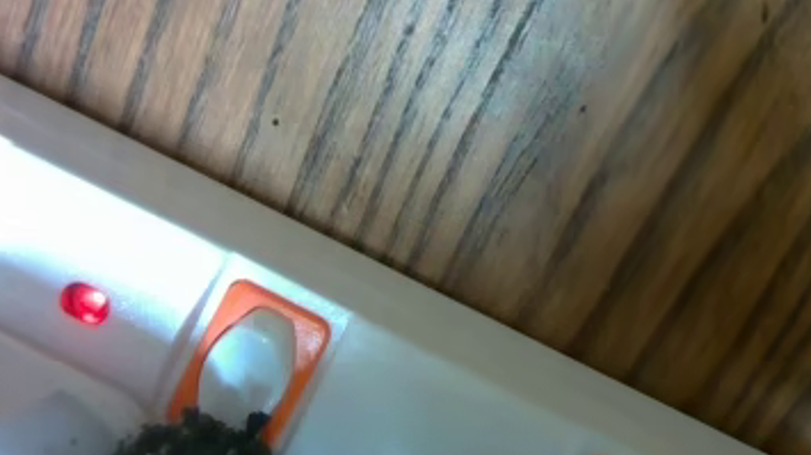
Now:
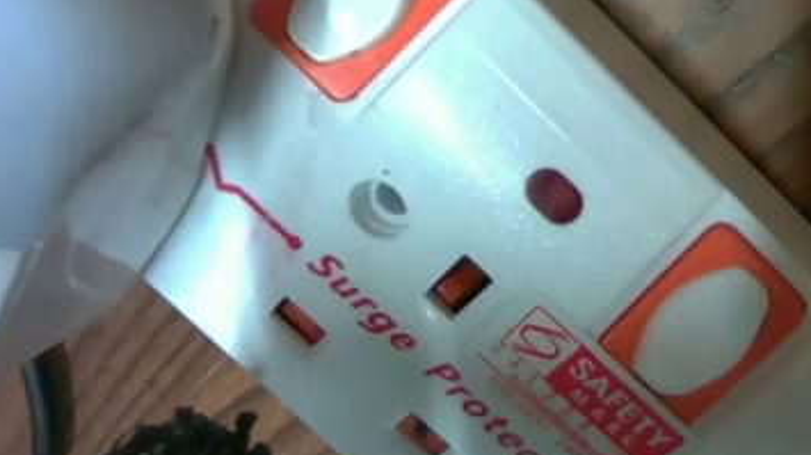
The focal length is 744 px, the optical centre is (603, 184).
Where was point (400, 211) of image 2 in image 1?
out of view
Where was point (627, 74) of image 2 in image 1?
[482, 358]
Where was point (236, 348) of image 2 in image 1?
out of view
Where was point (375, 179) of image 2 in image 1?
out of view
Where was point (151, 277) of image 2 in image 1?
out of view
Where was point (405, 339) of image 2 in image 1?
out of view
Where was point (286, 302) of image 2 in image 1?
out of view
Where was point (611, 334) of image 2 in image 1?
out of view
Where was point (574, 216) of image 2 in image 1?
out of view
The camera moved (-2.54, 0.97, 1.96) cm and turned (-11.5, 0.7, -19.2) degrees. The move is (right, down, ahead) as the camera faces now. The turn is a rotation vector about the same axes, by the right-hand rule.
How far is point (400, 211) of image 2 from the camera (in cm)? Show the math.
In image 1: out of view, so can't triangulate
Depth ≈ 8.8 cm
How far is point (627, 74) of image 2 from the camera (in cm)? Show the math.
In image 1: (482, 358)
Lens distortion: small
With the camera's turn undone = (482, 358) rotated by (11.5, -0.7, 19.2) degrees = (450, 159)
Disparity in x = 450 − 627 = -177 px
Pixels from centre = 450 − 603 = -153 px
Depth = (focal length × move right − pixels from centre × move ahead) ÷ disparity = (744 × (-2.54) − (-153) × 1.96) ÷ (-177) = (-1889.76 − (-299.88)) ÷ (-177) = -1589.88 ÷ (-177) = 9.0 cm
